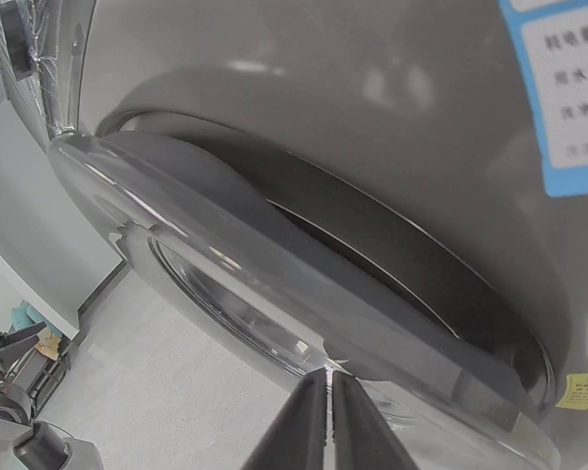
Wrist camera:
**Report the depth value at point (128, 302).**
239.1 cm

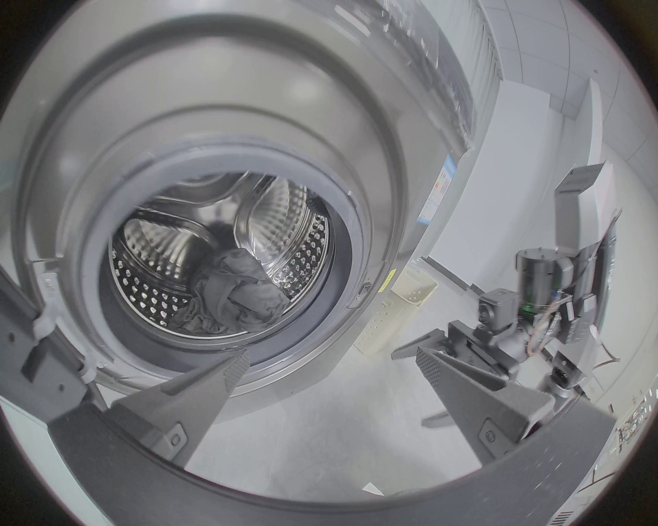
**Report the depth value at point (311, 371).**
40.7 cm

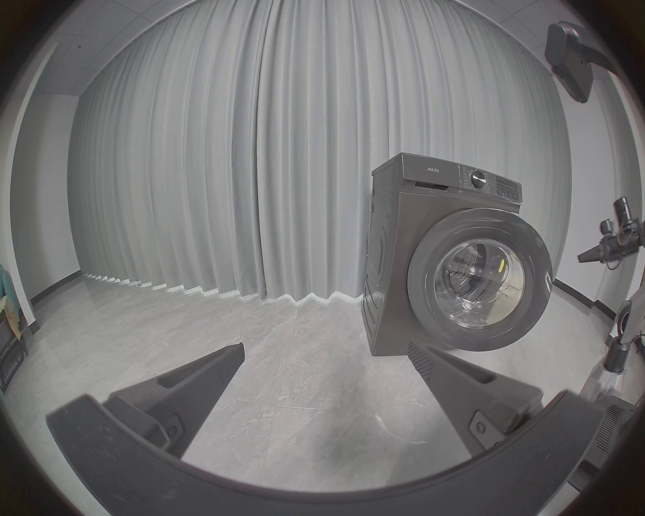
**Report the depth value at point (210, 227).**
103.3 cm

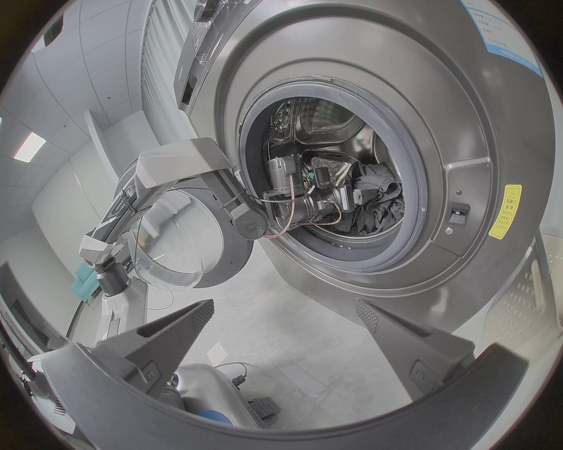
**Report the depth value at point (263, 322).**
55.8 cm

